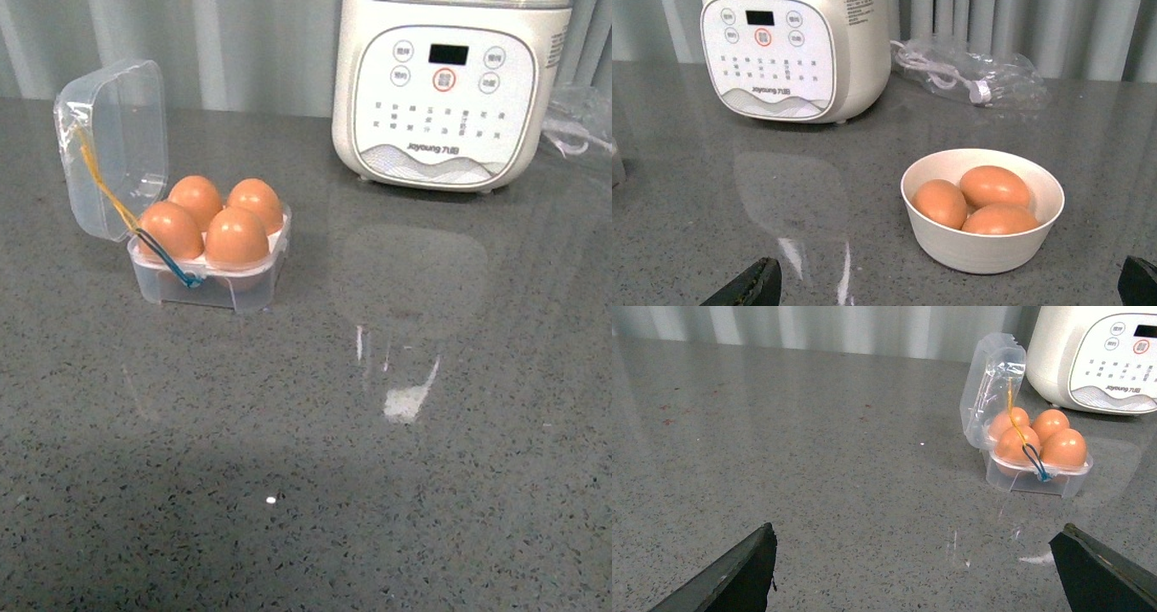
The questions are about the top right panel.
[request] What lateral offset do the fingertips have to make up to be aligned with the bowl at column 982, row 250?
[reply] From here, 39 millimeters to the right.
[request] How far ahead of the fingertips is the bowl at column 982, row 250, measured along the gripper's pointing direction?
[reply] I'd say 134 millimeters.
